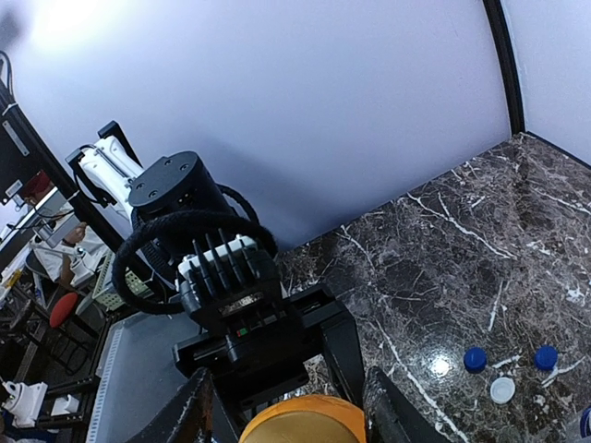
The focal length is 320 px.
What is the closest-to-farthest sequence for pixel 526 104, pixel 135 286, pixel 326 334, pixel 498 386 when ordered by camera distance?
pixel 326 334, pixel 498 386, pixel 526 104, pixel 135 286

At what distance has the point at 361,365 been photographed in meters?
0.148

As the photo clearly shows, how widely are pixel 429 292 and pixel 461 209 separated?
0.194 m

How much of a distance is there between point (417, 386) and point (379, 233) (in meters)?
0.317

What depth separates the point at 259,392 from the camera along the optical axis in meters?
0.173

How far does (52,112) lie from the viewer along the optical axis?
0.502 metres

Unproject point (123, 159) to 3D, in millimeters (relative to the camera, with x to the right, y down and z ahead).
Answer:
(-202, -78, 350)

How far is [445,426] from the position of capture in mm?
291

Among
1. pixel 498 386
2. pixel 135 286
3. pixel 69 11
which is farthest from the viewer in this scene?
pixel 135 286

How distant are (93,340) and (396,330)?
2.610m

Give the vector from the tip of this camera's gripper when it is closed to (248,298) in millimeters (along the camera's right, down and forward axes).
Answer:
(-15, -23, 24)

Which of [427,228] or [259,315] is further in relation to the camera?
[427,228]

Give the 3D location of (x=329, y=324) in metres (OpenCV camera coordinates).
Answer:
(0.023, 0.055, 0.164)

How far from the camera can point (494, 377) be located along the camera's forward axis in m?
0.302

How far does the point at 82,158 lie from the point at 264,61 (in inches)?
13.93

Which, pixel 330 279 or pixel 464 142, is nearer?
pixel 330 279

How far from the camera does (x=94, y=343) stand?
6.972 ft

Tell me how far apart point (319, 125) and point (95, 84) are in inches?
17.79

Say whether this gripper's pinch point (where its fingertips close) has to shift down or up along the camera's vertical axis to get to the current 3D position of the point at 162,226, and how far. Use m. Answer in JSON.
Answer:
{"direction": "up", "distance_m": 0.050}

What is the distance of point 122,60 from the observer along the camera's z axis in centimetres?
48.1

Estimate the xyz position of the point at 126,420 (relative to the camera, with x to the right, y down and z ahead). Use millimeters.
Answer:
(-332, 411, 511)

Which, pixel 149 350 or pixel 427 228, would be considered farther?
pixel 149 350

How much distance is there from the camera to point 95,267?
1.134 meters

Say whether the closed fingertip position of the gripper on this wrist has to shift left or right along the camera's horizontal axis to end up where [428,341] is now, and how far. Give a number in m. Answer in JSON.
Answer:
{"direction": "right", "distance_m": 0.198}

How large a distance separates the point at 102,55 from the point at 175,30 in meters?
0.151

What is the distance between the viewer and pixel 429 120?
62.1cm

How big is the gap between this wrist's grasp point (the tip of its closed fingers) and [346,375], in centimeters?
6.4
